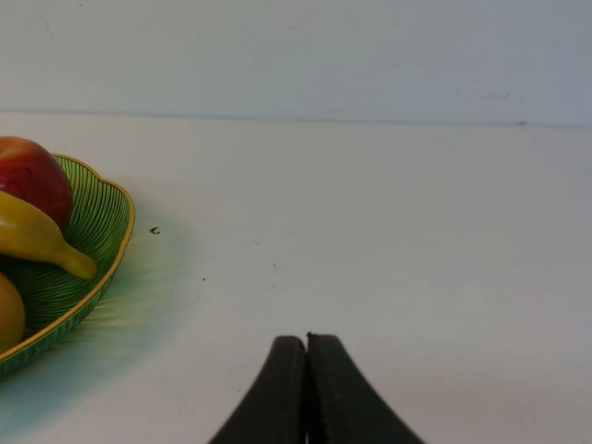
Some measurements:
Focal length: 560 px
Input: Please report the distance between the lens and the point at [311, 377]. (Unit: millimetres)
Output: The point at [311, 377] sits 96 millimetres from the camera.
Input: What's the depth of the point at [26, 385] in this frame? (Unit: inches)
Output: Looking through the camera, the point at [26, 385] is about 12.2 inches away.
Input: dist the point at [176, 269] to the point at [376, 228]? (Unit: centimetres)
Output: Taking depth into account, the point at [176, 269] and the point at [376, 228] are 15.2 centimetres apart.
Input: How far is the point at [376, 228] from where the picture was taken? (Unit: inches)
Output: The estimated depth of the point at [376, 228] from the camera is 16.8 inches.
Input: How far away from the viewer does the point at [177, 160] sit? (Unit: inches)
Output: The depth of the point at [177, 160] is 20.1 inches.
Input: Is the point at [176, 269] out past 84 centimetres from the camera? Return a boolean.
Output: false
